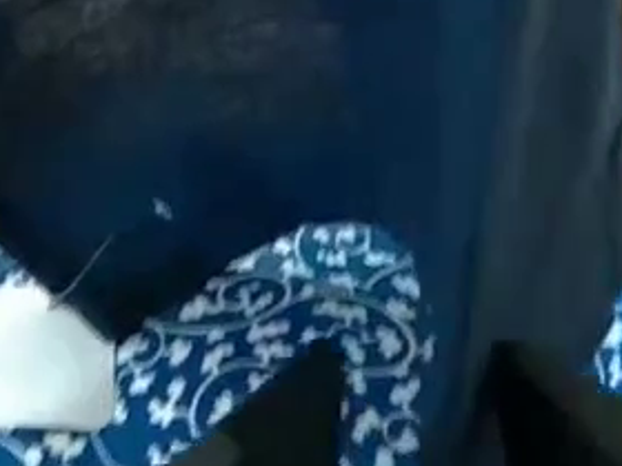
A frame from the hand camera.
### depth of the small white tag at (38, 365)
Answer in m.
Roughly 0.195 m.

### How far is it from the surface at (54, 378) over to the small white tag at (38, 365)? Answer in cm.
They're about 0.7 cm apart.

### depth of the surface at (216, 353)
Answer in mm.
Estimated at 197 mm.

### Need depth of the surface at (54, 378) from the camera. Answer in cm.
Somewhere near 19.2 cm.

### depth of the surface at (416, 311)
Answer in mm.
Maybe 205 mm.

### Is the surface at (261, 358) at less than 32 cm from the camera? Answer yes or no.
Yes

